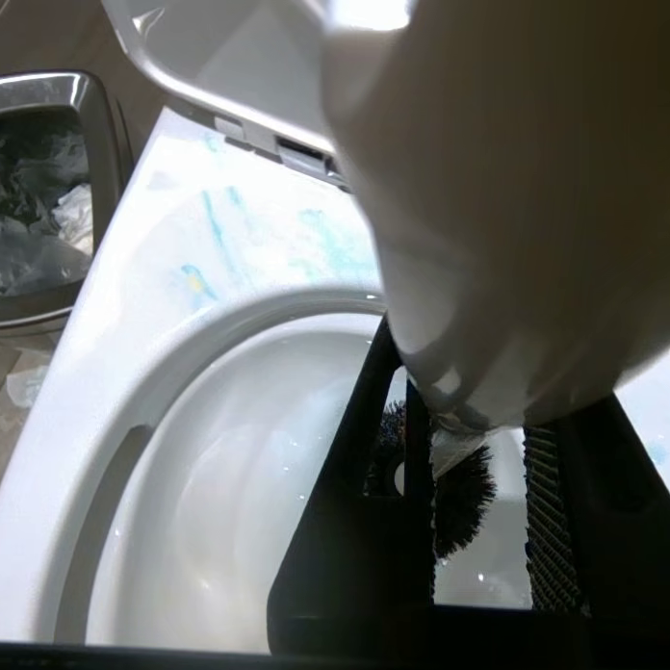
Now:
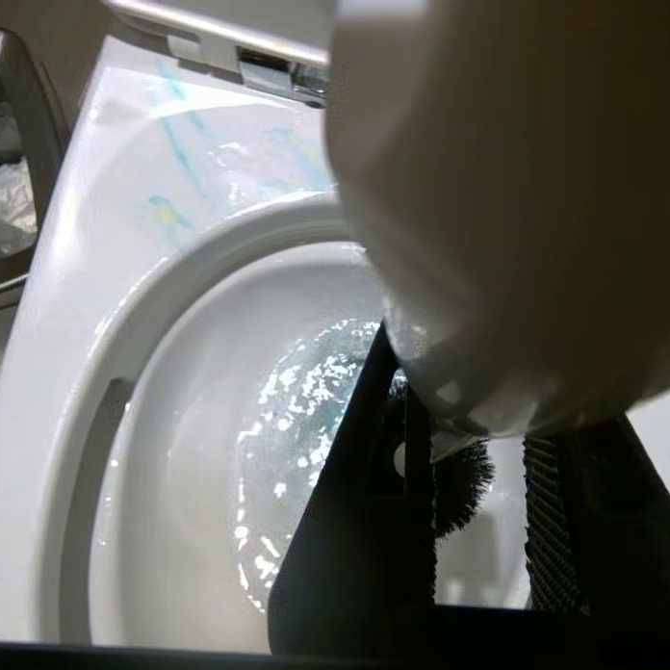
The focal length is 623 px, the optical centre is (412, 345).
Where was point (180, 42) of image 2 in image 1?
[225, 124]
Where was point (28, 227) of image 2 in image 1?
[89, 252]
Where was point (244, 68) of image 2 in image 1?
[283, 152]
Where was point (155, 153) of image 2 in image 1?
[193, 224]
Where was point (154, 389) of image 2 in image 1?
[173, 433]
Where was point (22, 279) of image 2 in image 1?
[69, 315]
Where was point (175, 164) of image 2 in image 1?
[210, 235]
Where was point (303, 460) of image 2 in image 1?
hidden
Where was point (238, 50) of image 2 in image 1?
[276, 138]
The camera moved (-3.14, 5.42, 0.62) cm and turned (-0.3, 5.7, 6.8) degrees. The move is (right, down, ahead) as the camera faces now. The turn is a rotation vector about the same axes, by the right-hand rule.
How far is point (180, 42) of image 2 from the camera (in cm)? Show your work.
Same point in image 1: (225, 124)
Lens distortion: small
Corrected for the turn = (225, 124) rotated by (0.3, -5.7, -6.8) degrees = (128, 140)
Parallax in y = 140 - 42 = 98 px
Pixels from centre = 140 - 345 = -205 px
Depth = (focal length * move down - pixels from centre * move ahead) / parallax = (623 * 5.42 - (-205) * 0.62) / 98 = (3376.66 - (-127.1)) / 98 = 3503.76 / 98 = 35.8 cm
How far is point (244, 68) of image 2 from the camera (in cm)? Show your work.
Same point in image 1: (283, 152)
Lens distortion: small
Corrected for the turn = (283, 152) rotated by (0.3, -5.7, -6.8) degrees = (194, 164)
Parallax in y = 164 - 68 = 96 px
Pixels from centre = 164 - 345 = -181 px
Depth = (focal length * move down - pixels from centre * move ahead) / parallax = (623 * 5.42 - (-181) * 0.62) / 96 = (3376.66 - (-112.22)) / 96 = 3488.88 / 96 = 36.3 cm
